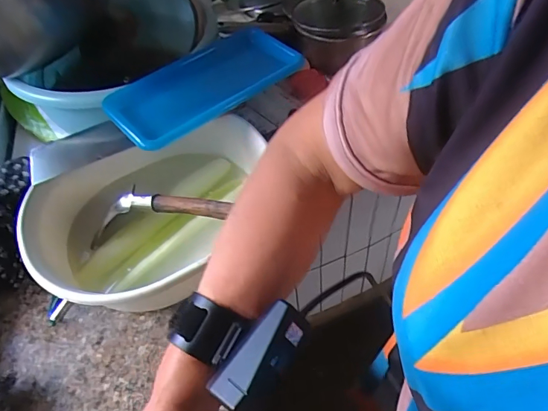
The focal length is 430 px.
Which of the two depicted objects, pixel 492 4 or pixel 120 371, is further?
pixel 120 371

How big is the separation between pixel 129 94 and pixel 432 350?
528 millimetres

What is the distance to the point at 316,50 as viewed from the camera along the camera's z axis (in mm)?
839

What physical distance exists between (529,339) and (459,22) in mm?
122

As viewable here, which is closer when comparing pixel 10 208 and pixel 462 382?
pixel 462 382

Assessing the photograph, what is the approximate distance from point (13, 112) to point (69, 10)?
269mm

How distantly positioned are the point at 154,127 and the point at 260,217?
0.331m

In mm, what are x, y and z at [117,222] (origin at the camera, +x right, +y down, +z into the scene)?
(-216, 24, 586)

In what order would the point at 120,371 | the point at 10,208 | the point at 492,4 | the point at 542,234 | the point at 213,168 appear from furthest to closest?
1. the point at 213,168
2. the point at 10,208
3. the point at 120,371
4. the point at 492,4
5. the point at 542,234

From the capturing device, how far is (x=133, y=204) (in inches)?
21.41

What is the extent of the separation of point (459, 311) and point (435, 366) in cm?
3.0

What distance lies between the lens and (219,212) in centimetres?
48.7

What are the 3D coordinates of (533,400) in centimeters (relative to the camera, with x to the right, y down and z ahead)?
(9.1, 6.8, 14.9)

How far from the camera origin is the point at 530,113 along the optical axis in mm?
145

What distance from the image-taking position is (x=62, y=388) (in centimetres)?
50.9

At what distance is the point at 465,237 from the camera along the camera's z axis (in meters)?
0.167

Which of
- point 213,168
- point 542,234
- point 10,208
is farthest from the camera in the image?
point 213,168

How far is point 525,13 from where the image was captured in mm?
149

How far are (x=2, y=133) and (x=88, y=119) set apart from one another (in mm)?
237

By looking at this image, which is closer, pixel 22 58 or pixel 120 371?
pixel 120 371

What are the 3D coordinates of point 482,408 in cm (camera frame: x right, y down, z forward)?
(8.1, 7.9, 16.5)

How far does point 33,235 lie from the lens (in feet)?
1.716

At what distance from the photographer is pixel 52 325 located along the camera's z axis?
1.835 ft
